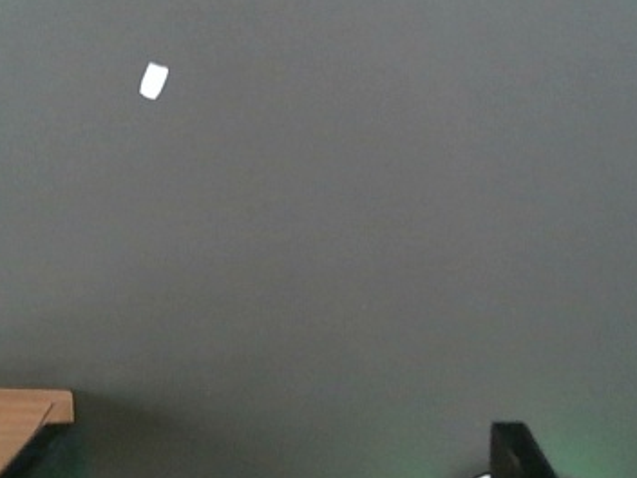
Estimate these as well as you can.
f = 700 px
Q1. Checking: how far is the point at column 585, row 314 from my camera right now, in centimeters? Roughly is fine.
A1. The depth is 72 cm.

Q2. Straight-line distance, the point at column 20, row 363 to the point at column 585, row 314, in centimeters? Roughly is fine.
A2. That's roughly 56 cm.

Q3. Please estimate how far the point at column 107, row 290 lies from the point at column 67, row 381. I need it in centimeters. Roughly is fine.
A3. approx 10 cm

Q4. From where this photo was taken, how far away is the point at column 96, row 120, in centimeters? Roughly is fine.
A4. 62 cm or so.

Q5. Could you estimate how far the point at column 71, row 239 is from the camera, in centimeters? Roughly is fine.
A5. The camera is 65 cm from the point at column 71, row 239.

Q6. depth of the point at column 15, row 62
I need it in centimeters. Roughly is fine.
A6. Its depth is about 60 cm.

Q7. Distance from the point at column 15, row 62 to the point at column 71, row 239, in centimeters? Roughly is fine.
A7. I'd say 17 cm.

